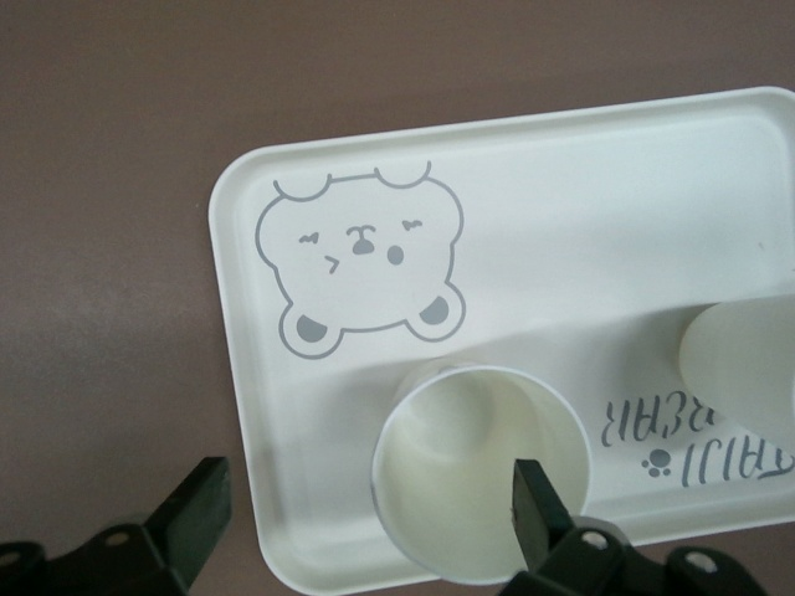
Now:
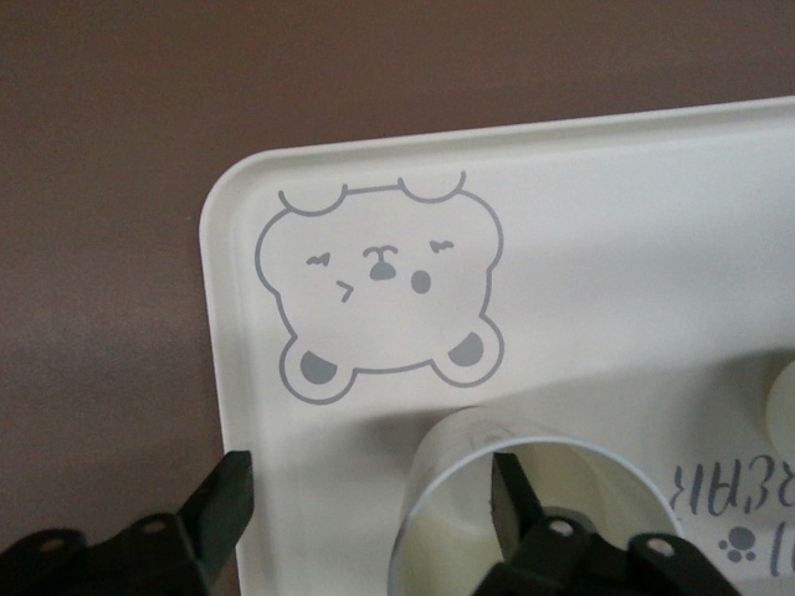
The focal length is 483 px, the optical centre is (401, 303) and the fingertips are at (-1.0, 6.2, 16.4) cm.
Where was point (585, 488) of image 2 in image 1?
[530, 422]
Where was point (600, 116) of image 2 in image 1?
[546, 112]
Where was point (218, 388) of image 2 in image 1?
[229, 346]
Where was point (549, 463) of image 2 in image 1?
[502, 402]
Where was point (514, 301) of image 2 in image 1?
[473, 269]
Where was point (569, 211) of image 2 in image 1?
[519, 194]
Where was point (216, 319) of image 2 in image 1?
[225, 289]
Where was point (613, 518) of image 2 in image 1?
[550, 447]
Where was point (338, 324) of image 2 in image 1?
[327, 292]
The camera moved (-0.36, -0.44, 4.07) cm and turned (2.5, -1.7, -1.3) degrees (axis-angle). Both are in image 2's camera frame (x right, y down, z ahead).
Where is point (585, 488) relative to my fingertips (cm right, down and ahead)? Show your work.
In image 1: (530, 422)
Lens distortion: small
With the camera's turn undone = (530, 422) rotated by (-2.5, 1.7, 1.3) degrees = (544, 449)
Shift in x = 544 - 585 = -41 px
Pixels from centre = 544 - 401 = 143 px
Depth = (focal length * move right - pixels from centre * move ahead) / shift = (483 * (-0.36) - 143 * 4.07) / (-41) = (-173.88 - 582.01) / (-41) = -755.89 / (-41) = 18.4 cm
Right of the camera = (x - centre x) * depth / focal length = (585 - 401) * 18.4 / 483 = 7.0 cm
Down from the camera = (y - centre y) * depth / focal length = (488 - 303) * 18.4 / 483 = 7.0 cm
Offset = (right, down, depth) - fingertips = (7.0, 7.0, 18.4) - (-1.0, 6.2, 16.4) = (8.0, 0.8, 2.0) cm
If I closed now, would that point be between the fingertips? no
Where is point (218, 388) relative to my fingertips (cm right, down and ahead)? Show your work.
In image 1: (229, 346)
Lens distortion: small
With the camera's turn undone = (229, 346) rotated by (-2.5, 1.7, 1.3) degrees = (243, 363)
Shift in x = 243 - 218 = 25 px
Pixels from centre = 243 - 401 = -158 px
Depth = (focal length * move right - pixels from centre * move ahead) / shift = (483 * (-0.36) - (-158) * 4.07) / 25 = (-173.88 - (-643.06)) / 25 = 469.18 / 25 = 18.8 cm
Right of the camera = (x - centre x) * depth / focal length = (218 - 401) * 18.8 / 483 = -7.1 cm
Down from the camera = (y - centre y) * depth / focal length = (388 - 303) * 18.8 / 483 = 3.3 cm
Offset = (right, down, depth) - fingertips = (-7.1, 3.3, 18.8) - (-1.0, 6.2, 16.4) = (-6.1, -2.9, 2.4) cm
If I closed now, would that point be between the fingertips? no
